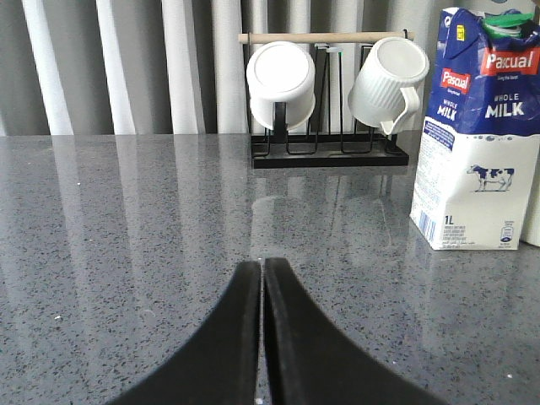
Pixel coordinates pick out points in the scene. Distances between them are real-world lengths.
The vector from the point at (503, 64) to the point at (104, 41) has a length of 60.9 cm.
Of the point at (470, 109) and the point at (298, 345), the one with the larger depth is the point at (470, 109).
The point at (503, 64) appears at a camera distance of 31.1 cm.
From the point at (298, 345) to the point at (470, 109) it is 30.4 cm.
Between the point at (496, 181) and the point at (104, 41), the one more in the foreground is the point at (496, 181).
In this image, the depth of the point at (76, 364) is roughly 25.5 cm.
